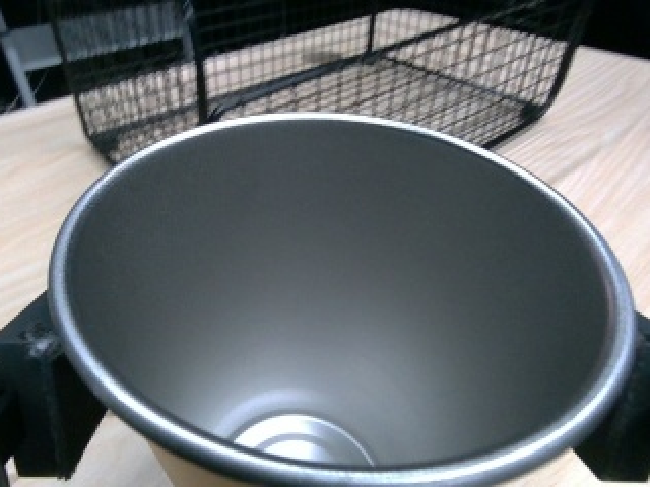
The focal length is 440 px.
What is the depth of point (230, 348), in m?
0.117
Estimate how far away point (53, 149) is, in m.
0.349
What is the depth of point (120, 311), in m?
0.080
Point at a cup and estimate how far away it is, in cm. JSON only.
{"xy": [340, 252], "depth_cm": 11.4}
